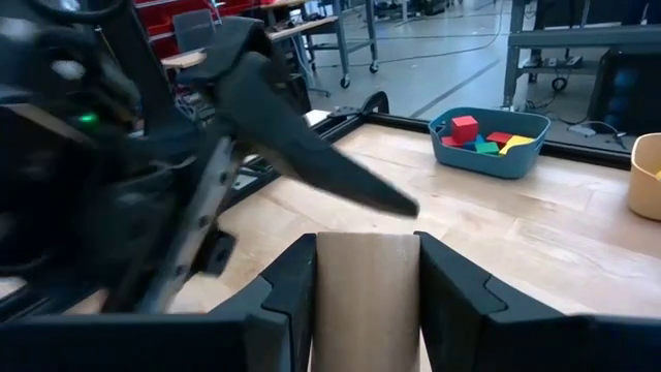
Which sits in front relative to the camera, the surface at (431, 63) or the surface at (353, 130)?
The surface at (353, 130).
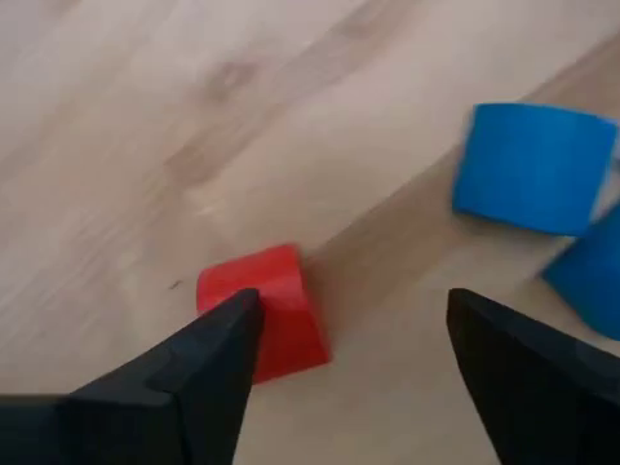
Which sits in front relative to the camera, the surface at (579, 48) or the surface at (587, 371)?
The surface at (587, 371).
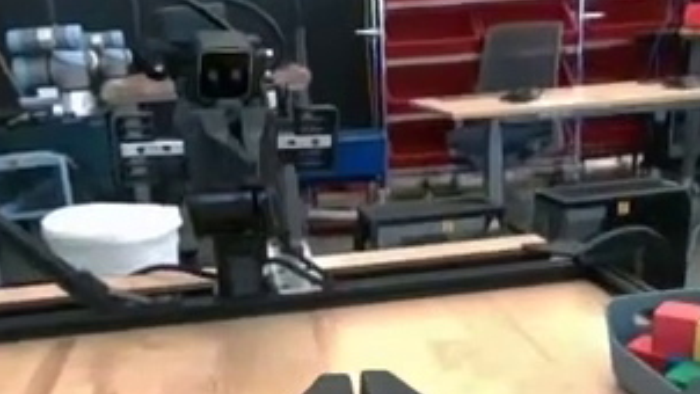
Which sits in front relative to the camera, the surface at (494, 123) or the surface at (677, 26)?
The surface at (494, 123).
